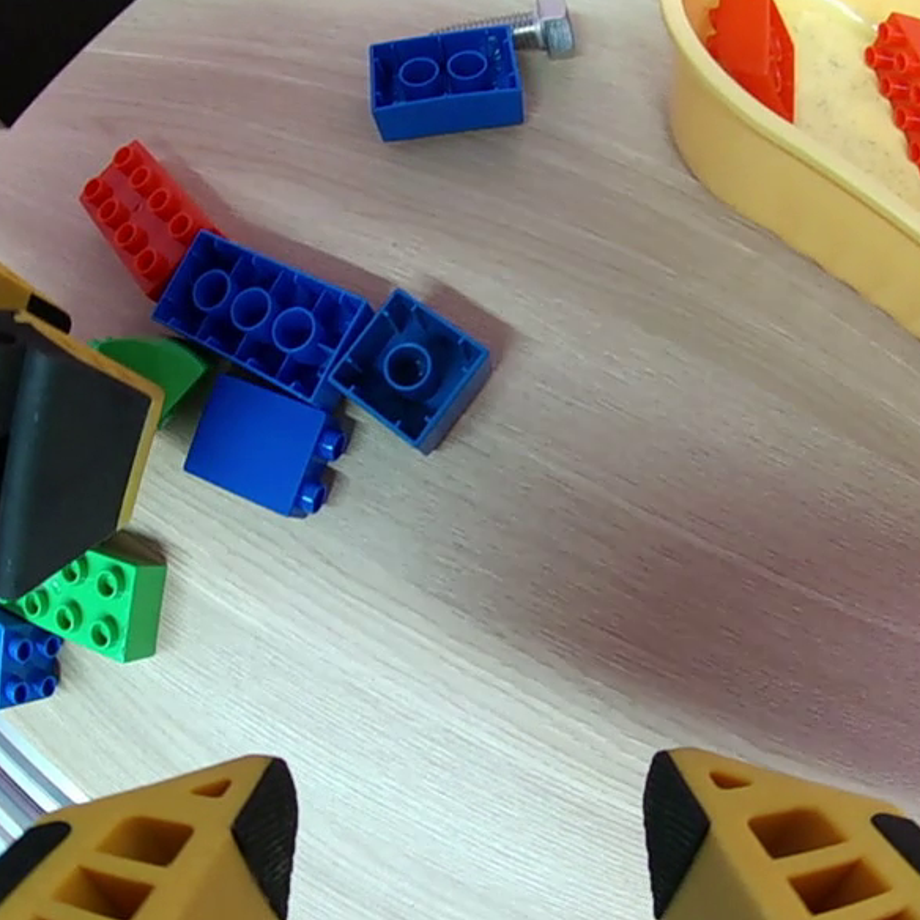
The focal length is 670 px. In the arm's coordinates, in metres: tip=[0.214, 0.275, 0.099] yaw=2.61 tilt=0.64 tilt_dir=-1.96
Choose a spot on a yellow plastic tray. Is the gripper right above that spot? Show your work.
Yellow plastic tray: at (816, 233)
Going straight down, the gripper lands at: (502, 683)
Offset right in the picture ≈ 0.095 m
Offset up in the picture ≈ 0.123 m
Picture right, in the arm's axes = (cos(yaw), sin(yaw)) = (cos(2.61), sin(2.61)) = (-0.862, 0.507)
Picture up, in the arm's axes = (-sin(yaw), cos(yaw)) = (-0.507, -0.862)
Move = offset right * picture right + offset up * picture up = 0.095 * (-0.862, 0.507) + 0.123 * (-0.507, -0.862) = (-0.144, -0.058) m
Goal = tip + move = (0.214, 0.275) + (-0.144, -0.058) = (0.070, 0.217) m
Distance to move = sqrt((-0.144)^2 + (-0.058)^2) = 0.155 m
Lined up (within 0.02 m)? 0.155 >= 0.02, so no
